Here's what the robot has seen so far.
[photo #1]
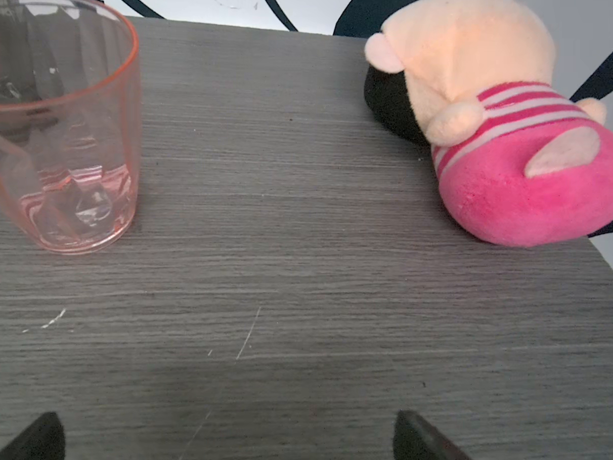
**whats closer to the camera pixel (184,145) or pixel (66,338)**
Pixel (66,338) is nearer.

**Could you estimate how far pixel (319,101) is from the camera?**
About 307mm.

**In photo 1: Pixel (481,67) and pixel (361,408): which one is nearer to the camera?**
That would be pixel (361,408).

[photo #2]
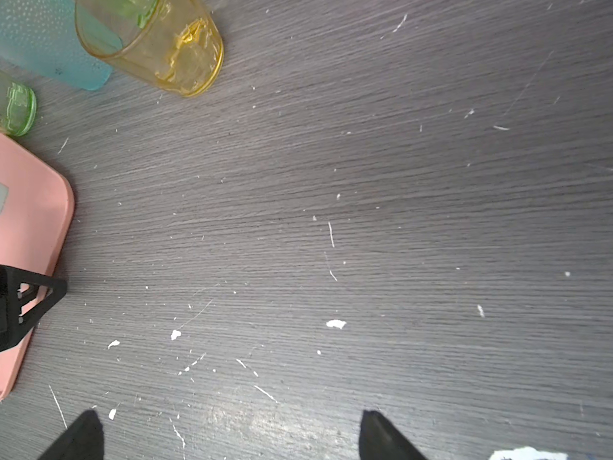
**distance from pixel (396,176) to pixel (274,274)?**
Roughly 103mm in a straight line.

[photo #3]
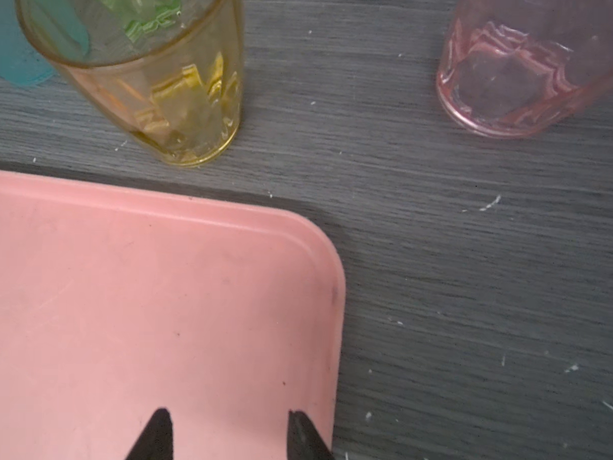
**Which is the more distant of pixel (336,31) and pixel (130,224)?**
That would be pixel (336,31).

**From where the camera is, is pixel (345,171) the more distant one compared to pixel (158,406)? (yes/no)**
yes

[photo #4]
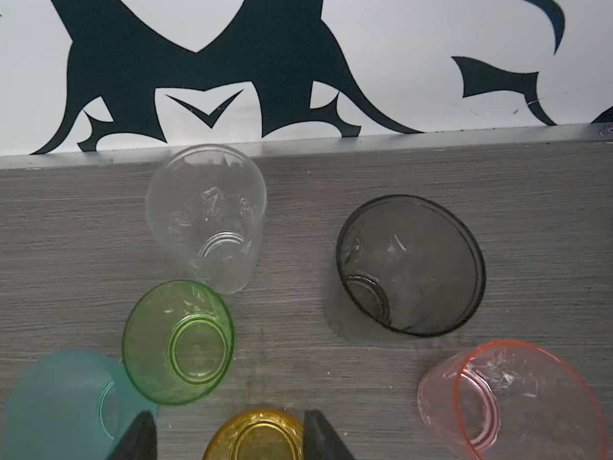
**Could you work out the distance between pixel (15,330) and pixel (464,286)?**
Somewhere around 405mm.

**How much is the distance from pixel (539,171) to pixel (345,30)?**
265mm

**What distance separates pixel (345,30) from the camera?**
About 319mm.

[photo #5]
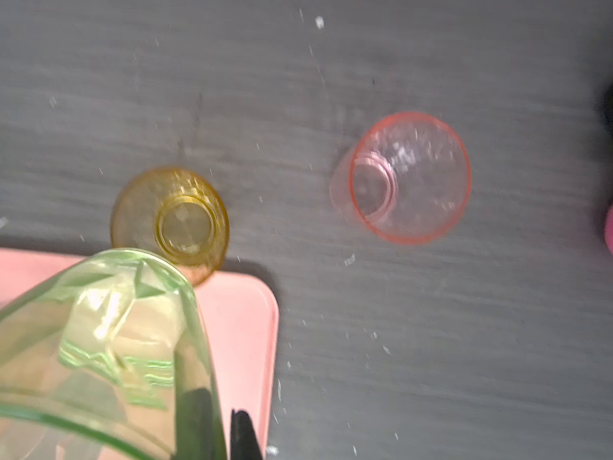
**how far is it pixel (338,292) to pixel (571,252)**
~225mm

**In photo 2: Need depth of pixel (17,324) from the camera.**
It's 253mm away.

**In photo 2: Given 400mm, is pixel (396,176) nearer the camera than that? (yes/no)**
yes

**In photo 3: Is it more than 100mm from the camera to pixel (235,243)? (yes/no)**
yes

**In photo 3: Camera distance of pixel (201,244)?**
Around 173mm.

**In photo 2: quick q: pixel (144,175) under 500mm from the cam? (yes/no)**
yes

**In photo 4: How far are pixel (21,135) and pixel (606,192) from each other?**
I'd say 662mm.

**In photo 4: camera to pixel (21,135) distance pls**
Looks like 359mm.

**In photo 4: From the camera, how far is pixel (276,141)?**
Roughly 422mm from the viewpoint.

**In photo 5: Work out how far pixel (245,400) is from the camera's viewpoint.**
324mm or so.

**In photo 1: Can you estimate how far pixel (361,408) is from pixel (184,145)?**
Straight line: 184mm.

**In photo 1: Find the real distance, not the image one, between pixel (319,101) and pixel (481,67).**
approx 122mm

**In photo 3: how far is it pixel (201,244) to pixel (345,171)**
It's about 85mm.

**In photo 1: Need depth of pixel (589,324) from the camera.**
The camera is 232mm from pixel (589,324).

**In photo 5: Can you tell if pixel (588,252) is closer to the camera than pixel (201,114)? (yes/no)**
no

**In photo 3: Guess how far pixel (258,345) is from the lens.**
That's 161mm.

